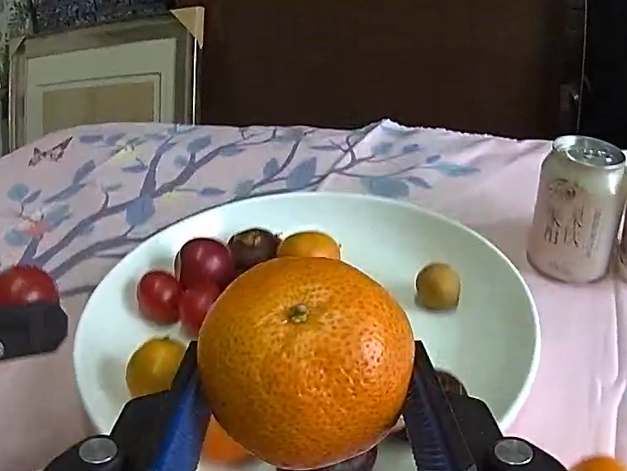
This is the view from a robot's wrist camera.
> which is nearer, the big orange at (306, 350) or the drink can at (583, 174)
big orange
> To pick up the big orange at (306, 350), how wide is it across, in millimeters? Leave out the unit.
44
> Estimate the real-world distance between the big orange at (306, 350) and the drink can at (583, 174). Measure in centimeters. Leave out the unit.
27.2
